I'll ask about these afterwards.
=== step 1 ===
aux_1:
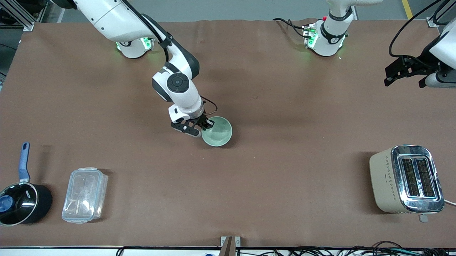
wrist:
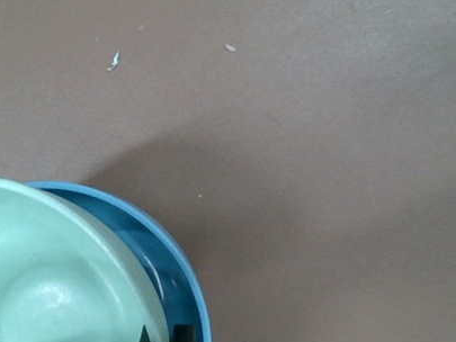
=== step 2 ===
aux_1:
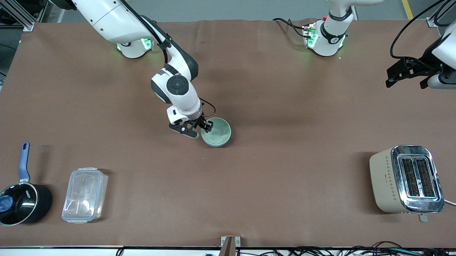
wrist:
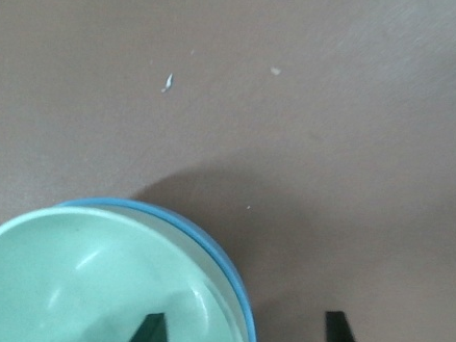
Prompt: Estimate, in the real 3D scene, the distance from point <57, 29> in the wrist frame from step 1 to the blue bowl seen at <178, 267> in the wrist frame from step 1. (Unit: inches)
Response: Around 5 inches.

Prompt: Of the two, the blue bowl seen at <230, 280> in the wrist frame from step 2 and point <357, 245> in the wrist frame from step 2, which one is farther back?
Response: Point <357, 245> in the wrist frame from step 2.

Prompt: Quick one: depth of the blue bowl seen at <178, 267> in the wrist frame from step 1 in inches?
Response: Around 8 inches.

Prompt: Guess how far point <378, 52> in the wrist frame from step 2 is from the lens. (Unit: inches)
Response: Around 8 inches.

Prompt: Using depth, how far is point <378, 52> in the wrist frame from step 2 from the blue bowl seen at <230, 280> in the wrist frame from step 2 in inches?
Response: Around 5 inches.

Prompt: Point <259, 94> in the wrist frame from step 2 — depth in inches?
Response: Around 8 inches.

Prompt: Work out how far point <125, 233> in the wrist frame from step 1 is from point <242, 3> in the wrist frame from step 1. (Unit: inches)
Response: Around 5 inches.

